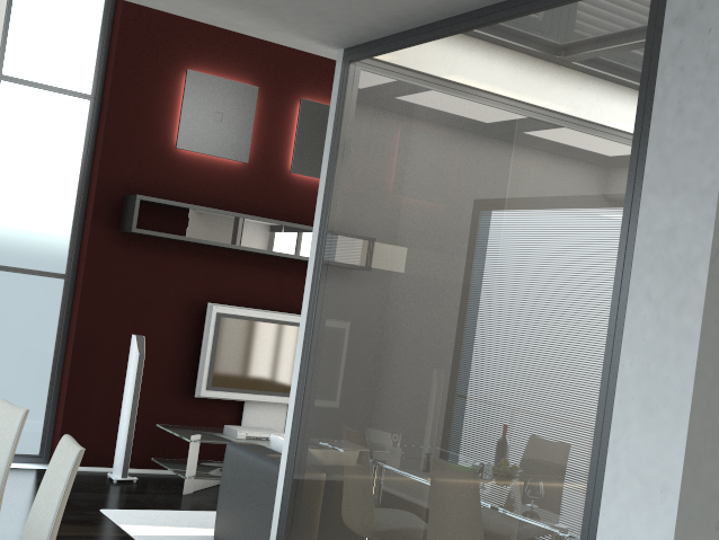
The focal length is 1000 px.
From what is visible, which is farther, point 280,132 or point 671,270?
point 280,132

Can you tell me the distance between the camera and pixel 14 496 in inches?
269

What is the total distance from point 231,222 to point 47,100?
1784 mm

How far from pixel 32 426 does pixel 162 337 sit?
1.28m

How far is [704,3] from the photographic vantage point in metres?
2.67

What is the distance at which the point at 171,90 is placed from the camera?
27.5 ft

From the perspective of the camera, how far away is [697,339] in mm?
2538

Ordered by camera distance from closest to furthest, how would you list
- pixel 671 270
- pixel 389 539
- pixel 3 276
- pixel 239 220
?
1. pixel 671 270
2. pixel 389 539
3. pixel 3 276
4. pixel 239 220

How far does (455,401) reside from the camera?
3.31 metres

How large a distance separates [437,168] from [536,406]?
100 centimetres

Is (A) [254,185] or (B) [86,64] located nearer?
(B) [86,64]

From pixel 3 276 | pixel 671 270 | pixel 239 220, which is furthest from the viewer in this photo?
pixel 239 220

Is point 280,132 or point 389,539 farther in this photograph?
point 280,132

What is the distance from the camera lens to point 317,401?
4.06 m

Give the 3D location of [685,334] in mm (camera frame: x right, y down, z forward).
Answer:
(826, 163, 2569)

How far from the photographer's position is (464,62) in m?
3.53

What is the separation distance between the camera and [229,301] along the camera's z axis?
873 cm

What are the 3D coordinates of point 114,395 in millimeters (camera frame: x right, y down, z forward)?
(-2034, 1038, 8204)

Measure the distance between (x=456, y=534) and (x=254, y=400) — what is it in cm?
561

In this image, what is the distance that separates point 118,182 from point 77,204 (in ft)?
1.33

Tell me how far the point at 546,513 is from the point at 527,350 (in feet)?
1.59

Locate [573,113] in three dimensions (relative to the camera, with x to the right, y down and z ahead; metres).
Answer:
(0.64, -0.47, 3.04)

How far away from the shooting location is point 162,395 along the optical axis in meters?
8.43
